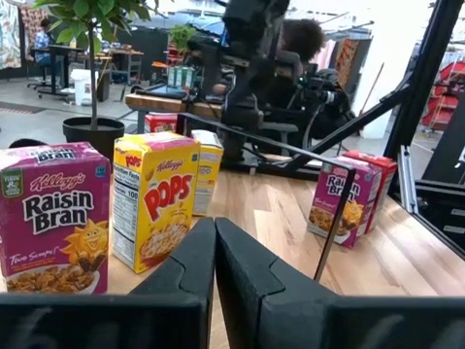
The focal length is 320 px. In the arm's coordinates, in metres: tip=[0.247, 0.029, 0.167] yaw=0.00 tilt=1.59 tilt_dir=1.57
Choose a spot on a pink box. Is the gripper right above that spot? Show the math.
Pink box: pixel (51, 178)
Going straight down, the gripper lands: below the picture
Gap right in the picture ≈ -0.101 m
Gap up in the picture ≈ 0.105 m
Picture right, in the arm's axes = (cos(yaw), sin(yaw)) = (cos(0.00), sin(0.00)) = (1.000, 0.000)
Picture up, in the arm's axes = (-sin(yaw), cos(yaw)) = (0.000, 1.000)
Move = gap right * picture right + gap up * picture up = -0.101 * (1.000, 0.000) + 0.105 * (0.000, 1.000) = (-0.101, 0.105) m
New position = tip + move = (0.247, 0.029) + (-0.101, 0.105) = (0.146, 0.134) m
Distance to move = sqrt((-0.101)^2 + 0.105^2) = 0.146 m
Lined up (within 0.02 m)? 0.146 >= 0.02, so no
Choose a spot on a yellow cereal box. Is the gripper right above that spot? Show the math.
Yellow cereal box: pixel (154, 157)
Going straight down, the gripper lands: below the picture
Gap right in the picture ≈ -0.037 m
Gap up in the picture ≈ 0.168 m
Picture right, in the arm's axes = (cos(yaw), sin(yaw)) = (cos(0.00), sin(0.00)) = (1.000, 0.000)
Picture up, in the arm's axes = (-sin(yaw), cos(yaw)) = (0.000, 1.000)
Move = gap right * picture right + gap up * picture up = -0.037 * (1.000, 0.000) + 0.168 * (0.000, 1.000) = (-0.037, 0.168) m
New position = tip + move = (0.247, 0.029) + (-0.037, 0.168) = (0.210, 0.197) m
Distance to move = sqrt((-0.037)^2 + 0.168^2) = 0.172 m
Lined up (within 0.02 m)? 0.172 >= 0.02, so no
